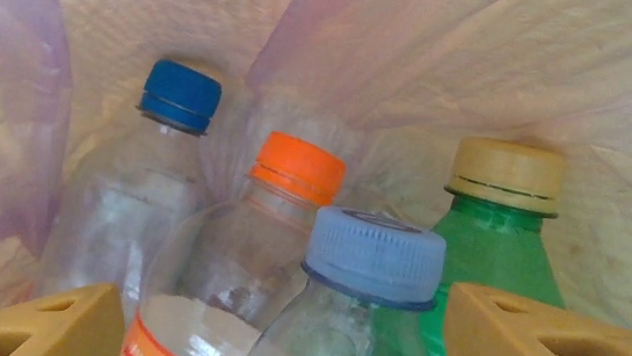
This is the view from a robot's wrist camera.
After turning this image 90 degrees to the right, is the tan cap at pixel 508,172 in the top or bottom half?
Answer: bottom
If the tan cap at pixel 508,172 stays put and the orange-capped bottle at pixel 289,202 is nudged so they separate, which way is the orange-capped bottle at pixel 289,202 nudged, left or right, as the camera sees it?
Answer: left
